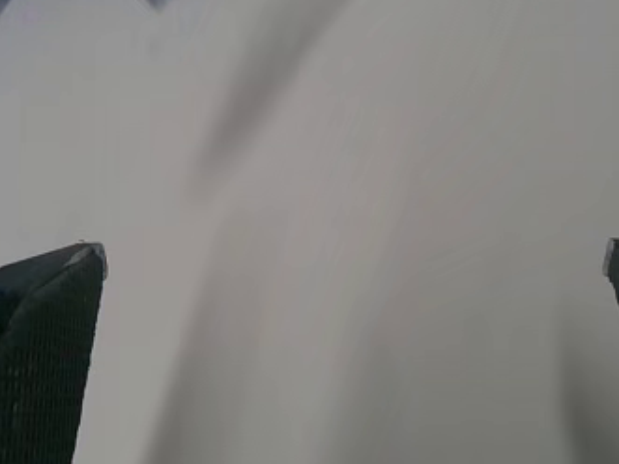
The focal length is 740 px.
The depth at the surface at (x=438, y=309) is 6.0 inches.
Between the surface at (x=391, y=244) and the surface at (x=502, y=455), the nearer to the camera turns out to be the surface at (x=502, y=455).
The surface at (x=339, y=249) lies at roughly 6.5 inches from the camera.
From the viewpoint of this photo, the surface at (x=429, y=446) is 5.4 inches away.
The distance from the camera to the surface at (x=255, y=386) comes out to 6.0 inches.
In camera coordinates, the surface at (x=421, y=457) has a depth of 5.4 inches.
